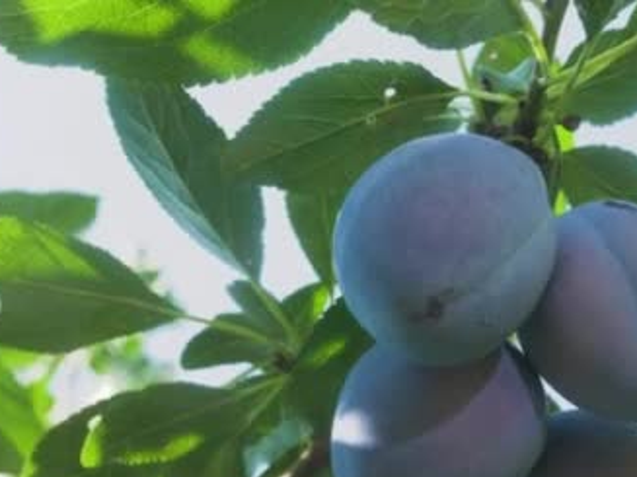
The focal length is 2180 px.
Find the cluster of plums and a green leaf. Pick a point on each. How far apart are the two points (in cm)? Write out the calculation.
Cluster of plums: pixel (487, 396), depth ~ 44.4 cm
Green leaf: pixel (339, 125), depth ~ 50.3 cm
Offset in the image plane ~ 7.0 cm
Depth offset = 50.3 - 44.4 = 5.9 cm
Distance = sqrt(offset in the image plane**2 + depth offset**2) = sqrt(7.0**2 + 5.9**2) = 9.2 cm
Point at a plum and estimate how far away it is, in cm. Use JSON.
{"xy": [445, 246], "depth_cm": 42.2}
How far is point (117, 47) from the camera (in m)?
0.497
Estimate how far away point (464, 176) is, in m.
0.431
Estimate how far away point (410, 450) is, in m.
0.439
